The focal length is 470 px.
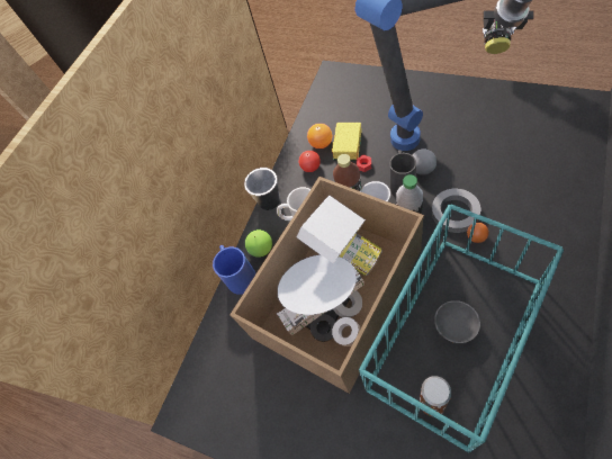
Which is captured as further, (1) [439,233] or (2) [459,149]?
(2) [459,149]

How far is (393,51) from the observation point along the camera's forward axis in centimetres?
98.0

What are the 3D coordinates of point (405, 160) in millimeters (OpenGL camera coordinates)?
(253, 176, -1180)

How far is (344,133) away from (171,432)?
87.4 centimetres

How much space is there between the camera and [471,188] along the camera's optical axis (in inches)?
47.51

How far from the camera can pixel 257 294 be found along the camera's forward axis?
102.7 centimetres

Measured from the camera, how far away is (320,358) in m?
1.060

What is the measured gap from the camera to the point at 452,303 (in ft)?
3.423

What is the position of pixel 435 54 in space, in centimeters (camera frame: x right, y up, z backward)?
(75.0, 100.9, -266.4)

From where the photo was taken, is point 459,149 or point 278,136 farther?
point 278,136

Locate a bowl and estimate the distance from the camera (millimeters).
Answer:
(457, 322), 1044 millimeters

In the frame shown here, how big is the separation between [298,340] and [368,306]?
18.1cm

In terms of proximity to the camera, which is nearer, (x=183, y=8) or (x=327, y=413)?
(x=327, y=413)

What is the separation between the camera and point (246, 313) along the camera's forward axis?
1.019 metres

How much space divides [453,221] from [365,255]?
0.260 meters

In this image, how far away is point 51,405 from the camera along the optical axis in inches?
80.31

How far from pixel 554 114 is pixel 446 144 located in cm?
30.4

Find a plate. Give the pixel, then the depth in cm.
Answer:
[316, 285], 103.9 cm

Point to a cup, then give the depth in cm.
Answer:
[262, 185], 128.5 cm

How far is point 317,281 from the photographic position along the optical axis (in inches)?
41.19
